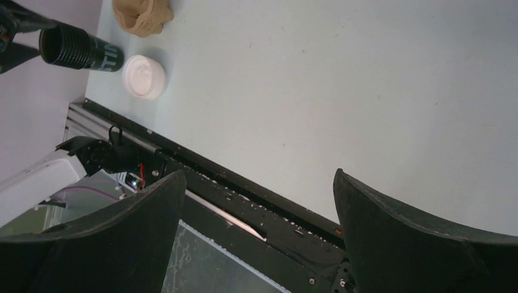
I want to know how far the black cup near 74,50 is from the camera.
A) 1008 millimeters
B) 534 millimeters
B

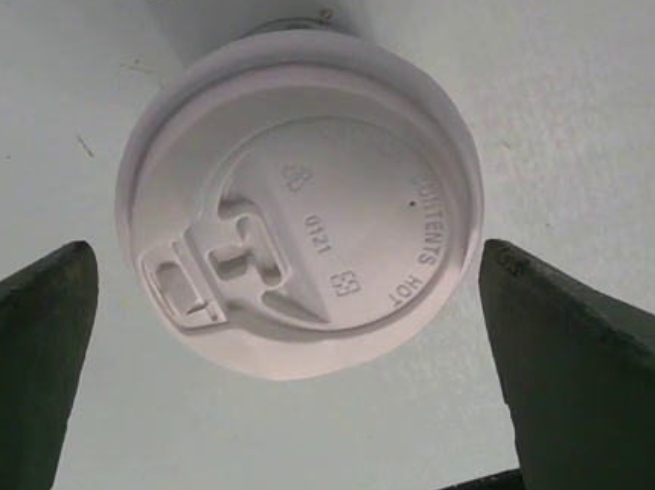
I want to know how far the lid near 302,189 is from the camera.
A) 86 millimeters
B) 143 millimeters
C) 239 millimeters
B

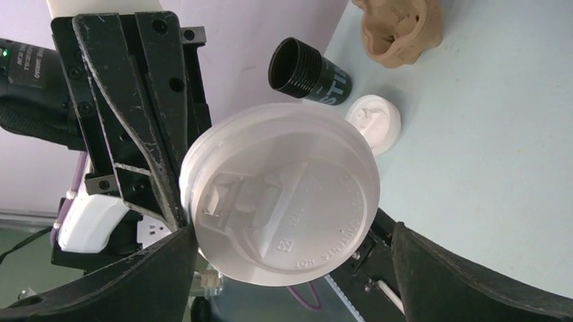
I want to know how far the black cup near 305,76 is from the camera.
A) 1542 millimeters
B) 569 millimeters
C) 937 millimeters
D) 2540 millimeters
B

